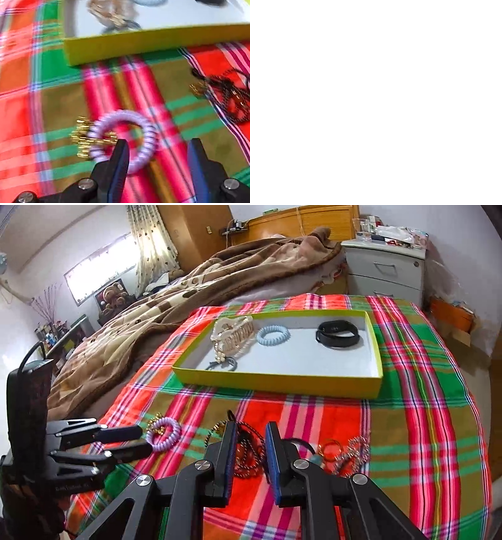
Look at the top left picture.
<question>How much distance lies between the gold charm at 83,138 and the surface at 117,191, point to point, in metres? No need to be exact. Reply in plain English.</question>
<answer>Between the gold charm at 83,138 and the surface at 117,191, the distance is 0.08 m.</answer>
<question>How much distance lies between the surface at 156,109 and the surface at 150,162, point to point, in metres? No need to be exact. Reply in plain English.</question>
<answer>Between the surface at 156,109 and the surface at 150,162, the distance is 0.05 m.</answer>
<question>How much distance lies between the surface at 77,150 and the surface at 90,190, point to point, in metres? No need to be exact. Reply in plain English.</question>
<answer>Between the surface at 77,150 and the surface at 90,190, the distance is 0.08 m.</answer>
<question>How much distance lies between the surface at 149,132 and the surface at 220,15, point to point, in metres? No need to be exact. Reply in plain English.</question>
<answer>Between the surface at 149,132 and the surface at 220,15, the distance is 0.23 m.</answer>
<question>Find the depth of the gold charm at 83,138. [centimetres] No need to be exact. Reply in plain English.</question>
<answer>The distance from the camera to the gold charm at 83,138 is 16 cm.</answer>
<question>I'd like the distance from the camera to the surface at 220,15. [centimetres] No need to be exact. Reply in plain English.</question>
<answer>The range from the camera to the surface at 220,15 is 27 cm.</answer>
